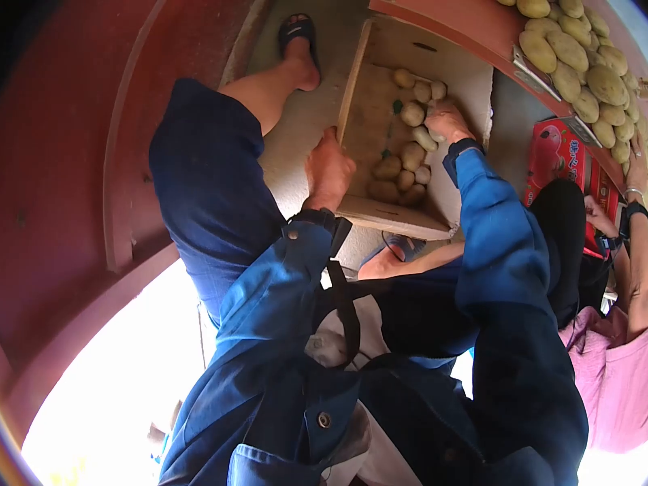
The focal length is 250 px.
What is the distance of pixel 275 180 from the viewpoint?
0.647 meters

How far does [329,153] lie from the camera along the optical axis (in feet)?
1.258

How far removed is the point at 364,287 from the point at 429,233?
0.157 m

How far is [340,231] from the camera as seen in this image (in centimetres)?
40.6

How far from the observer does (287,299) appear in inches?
11.23

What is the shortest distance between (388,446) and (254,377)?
0.455 ft

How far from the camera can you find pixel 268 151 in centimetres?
61.2

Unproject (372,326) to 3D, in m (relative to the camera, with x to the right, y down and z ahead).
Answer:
(0.078, 0.138, 0.390)

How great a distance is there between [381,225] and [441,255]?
13.1cm

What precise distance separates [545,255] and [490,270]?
0.269ft

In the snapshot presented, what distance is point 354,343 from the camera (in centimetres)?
34.9

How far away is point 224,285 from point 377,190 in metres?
0.453

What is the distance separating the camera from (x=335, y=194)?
1.234 ft

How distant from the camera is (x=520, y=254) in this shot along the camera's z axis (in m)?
0.207

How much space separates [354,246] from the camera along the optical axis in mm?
702

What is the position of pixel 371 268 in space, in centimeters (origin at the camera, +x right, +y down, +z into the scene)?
(12.1, 6.5, 63.0)

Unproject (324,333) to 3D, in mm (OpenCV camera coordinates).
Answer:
(0, 138, 365)
